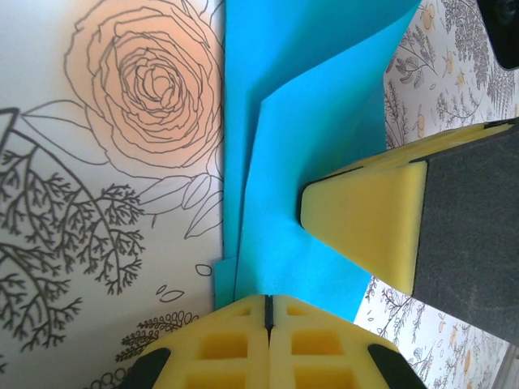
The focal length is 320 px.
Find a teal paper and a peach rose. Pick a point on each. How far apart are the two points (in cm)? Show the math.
Teal paper: pixel (306, 61), depth: about 10.0 cm
Peach rose: pixel (143, 60), depth: about 6.9 cm
Offset in the image plane: about 4.2 cm
Depth offset = 10.0 - 6.9 = 3.1 cm
Total distance = sqrt(offset in the image plane^2 + depth offset^2) = sqrt(4.2^2 + 3.1^2) = 5.2 cm
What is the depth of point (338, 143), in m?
0.119
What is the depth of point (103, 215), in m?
0.065
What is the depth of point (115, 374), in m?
0.068
